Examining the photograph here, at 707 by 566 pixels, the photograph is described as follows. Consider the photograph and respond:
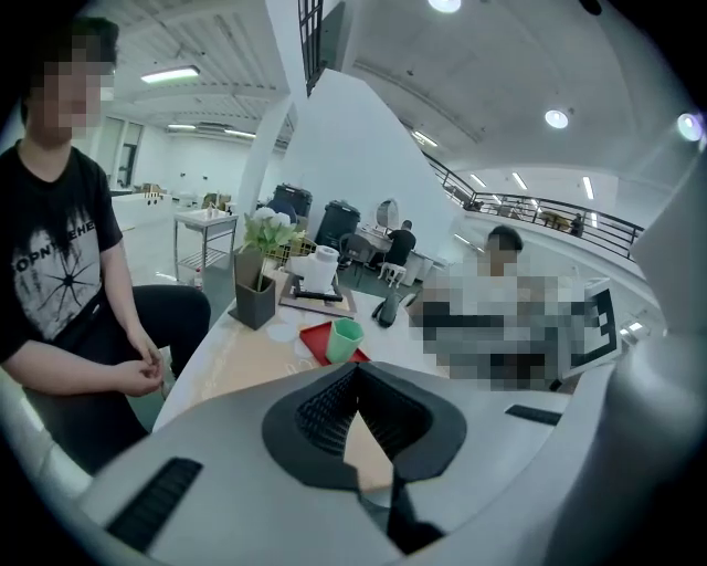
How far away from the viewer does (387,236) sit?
314.0cm

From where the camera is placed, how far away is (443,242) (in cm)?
385.2

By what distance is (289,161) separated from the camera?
2.400 metres

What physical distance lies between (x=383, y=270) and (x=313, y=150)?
2517mm

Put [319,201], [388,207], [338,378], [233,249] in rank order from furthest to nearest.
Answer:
[388,207], [319,201], [233,249], [338,378]

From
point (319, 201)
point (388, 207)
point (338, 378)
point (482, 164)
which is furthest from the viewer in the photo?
point (482, 164)

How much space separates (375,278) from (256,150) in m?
2.754

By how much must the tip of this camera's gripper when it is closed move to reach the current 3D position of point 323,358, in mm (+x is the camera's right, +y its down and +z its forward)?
(-77, 116, 232)

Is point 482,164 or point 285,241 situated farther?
point 482,164

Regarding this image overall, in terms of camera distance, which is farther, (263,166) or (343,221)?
(343,221)

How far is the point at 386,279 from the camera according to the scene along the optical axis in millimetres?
3155

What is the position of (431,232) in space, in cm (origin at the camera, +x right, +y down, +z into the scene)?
(181.7, -115.6, 366.7)

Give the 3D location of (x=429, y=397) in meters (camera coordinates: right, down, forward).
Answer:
(0.033, 0.052, 0.062)

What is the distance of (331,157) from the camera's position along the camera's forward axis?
253.2 cm

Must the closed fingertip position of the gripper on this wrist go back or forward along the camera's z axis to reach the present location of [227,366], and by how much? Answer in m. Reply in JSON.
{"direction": "forward", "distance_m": 0.130}

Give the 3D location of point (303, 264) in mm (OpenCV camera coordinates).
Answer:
(-167, -54, 526)

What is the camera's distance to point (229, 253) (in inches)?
77.34

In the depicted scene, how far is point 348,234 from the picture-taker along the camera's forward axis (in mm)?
2528

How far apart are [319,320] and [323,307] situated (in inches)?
1.53

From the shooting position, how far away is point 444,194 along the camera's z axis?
338.5cm

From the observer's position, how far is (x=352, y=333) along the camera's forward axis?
349 millimetres

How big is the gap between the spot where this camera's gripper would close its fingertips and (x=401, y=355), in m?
0.387

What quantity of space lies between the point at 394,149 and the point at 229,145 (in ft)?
13.070

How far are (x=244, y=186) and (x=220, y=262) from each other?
3.491 feet

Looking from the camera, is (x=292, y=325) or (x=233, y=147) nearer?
(x=292, y=325)

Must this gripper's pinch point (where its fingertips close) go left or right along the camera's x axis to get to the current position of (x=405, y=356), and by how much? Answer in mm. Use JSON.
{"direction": "right", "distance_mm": 139}

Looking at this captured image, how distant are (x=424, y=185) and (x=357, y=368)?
4.071 meters
